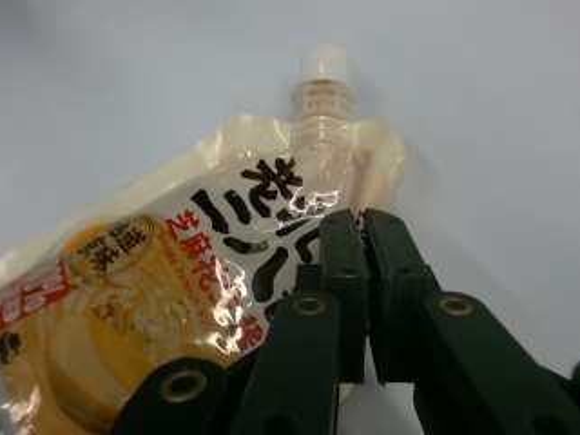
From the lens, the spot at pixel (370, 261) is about 9 cm away.
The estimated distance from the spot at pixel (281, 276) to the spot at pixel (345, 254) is 4 cm.
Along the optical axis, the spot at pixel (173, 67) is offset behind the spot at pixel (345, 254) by 8 cm.
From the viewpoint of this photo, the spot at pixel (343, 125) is 11 cm away.
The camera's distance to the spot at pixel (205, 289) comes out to 11 cm.
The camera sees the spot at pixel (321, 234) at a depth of 9 cm.
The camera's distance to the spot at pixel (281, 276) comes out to 11 cm.
